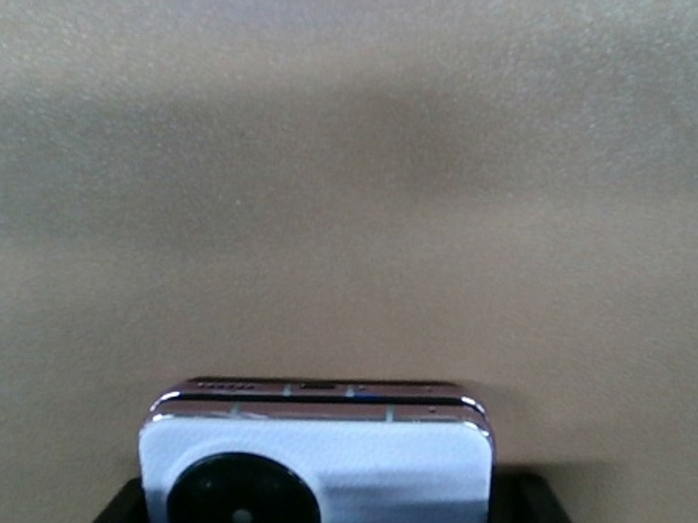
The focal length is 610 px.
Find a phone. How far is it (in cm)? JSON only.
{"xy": [316, 514], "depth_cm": 11.9}
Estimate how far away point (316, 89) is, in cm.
11.3
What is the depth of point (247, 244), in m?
0.122
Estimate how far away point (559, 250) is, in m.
0.120
